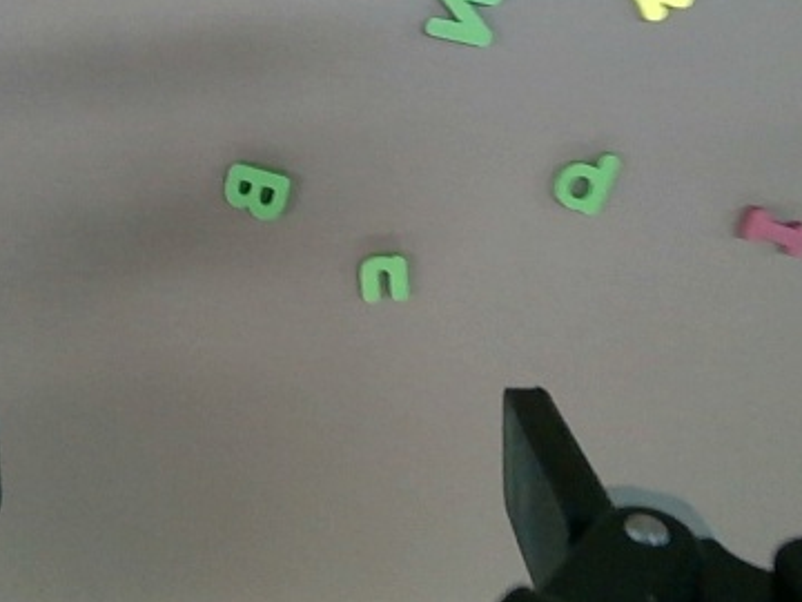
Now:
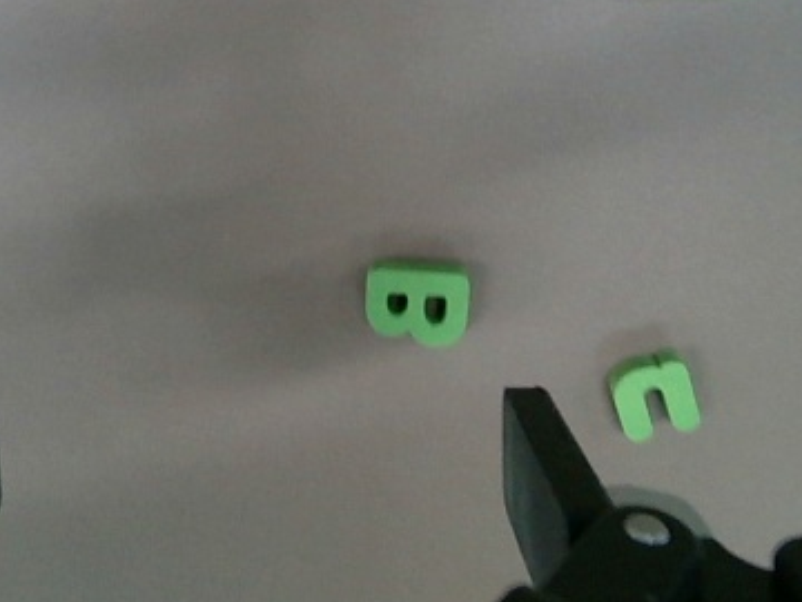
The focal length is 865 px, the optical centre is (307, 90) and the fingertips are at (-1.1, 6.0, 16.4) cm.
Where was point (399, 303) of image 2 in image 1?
[246, 187]
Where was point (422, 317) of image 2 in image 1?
[257, 198]
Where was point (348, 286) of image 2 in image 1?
[218, 175]
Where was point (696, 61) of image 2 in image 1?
[443, 80]
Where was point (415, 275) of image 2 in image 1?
[259, 172]
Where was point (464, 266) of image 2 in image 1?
[289, 173]
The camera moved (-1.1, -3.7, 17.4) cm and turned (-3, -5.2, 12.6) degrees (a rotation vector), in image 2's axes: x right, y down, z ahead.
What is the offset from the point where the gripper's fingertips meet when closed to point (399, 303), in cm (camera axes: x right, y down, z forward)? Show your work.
In image 1: (246, 187)
Lens distortion: small
With the camera's turn undone = (246, 187) rotated by (3, 5.2, -12.6) degrees = (342, 144)
Shift in y = 144 - 303 = -159 px
Pixels from centre = 144 - 90 = 54 px
Depth = (focal length * move down - pixels from centre * move ahead) / shift = (865 * (-3.7) - 54 * 17.4) / (-159) = (-3200.5 - 939.6) / (-159) = -4140.1 / (-159) = 26.0 cm
Right of the camera = (x - centre x) * depth / focal length = (399 - 307) * 26.0 / 865 = 2.8 cm
Down from the camera = (y - centre y) * depth / focal length = (303 - 90) * 26.0 / 865 = 6.4 cm
Offset = (right, down, depth) - fingertips = (2.8, 6.4, 26.0) - (-1.1, 6.0, 16.4) = (3.9, 0.4, 9.6) cm
Would the fingertips close on that exact spot? no
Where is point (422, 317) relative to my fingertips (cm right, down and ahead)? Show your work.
In image 1: (257, 198)
Lens distortion: small
With the camera's turn undone = (257, 198) rotated by (3, 5.2, -12.6) degrees = (355, 152)
Shift in y = 152 - 317 = -165 px
Pixels from centre = 152 - 90 = 62 px
Depth = (focal length * move down - pixels from centre * move ahead) / shift = (865 * (-3.7) - 62 * 17.4) / (-165) = (-3200.5 - 1078.8) / (-165) = -4279.3 / (-165) = 25.9 cm
Right of the camera = (x - centre x) * depth / focal length = (422 - 307) * 25.9 / 865 = 3.4 cm
Down from the camera = (y - centre y) * depth / focal length = (317 - 90) * 25.9 / 865 = 6.8 cm
Offset = (right, down, depth) - fingertips = (3.4, 6.8, 25.9) - (-1.1, 6.0, 16.4) = (4.5, 0.8, 9.5) cm
Would the fingertips close on that exact spot? no
